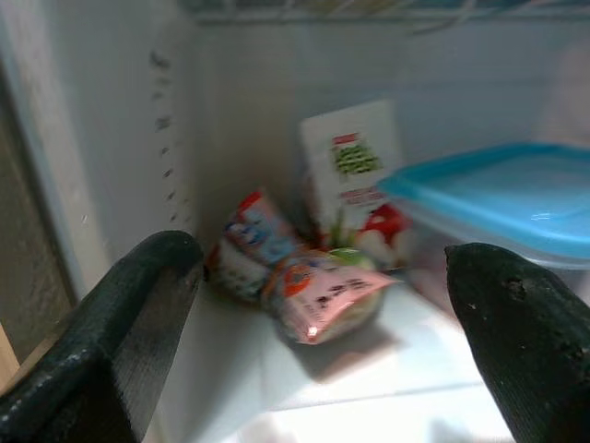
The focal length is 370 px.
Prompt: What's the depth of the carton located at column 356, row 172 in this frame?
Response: 24.4 cm

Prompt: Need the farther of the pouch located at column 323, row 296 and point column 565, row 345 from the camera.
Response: The pouch located at column 323, row 296

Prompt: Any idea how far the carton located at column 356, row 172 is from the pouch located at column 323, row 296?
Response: 8.5 cm

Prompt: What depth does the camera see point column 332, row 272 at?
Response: 22.7 cm

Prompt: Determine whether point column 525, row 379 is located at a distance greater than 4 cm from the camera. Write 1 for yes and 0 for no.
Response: 1

